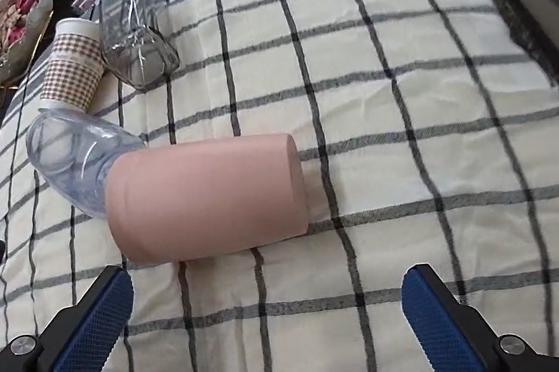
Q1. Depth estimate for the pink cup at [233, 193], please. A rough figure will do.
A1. As far as I can tell, the pink cup at [233, 193] is 18 centimeters from the camera.

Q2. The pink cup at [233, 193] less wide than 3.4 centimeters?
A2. nope

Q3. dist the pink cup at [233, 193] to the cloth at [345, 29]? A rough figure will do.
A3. The actual distance between the pink cup at [233, 193] and the cloth at [345, 29] is close to 17 centimeters.

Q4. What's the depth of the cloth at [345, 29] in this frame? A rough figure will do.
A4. The photo places the cloth at [345, 29] at a depth of 27 centimeters.

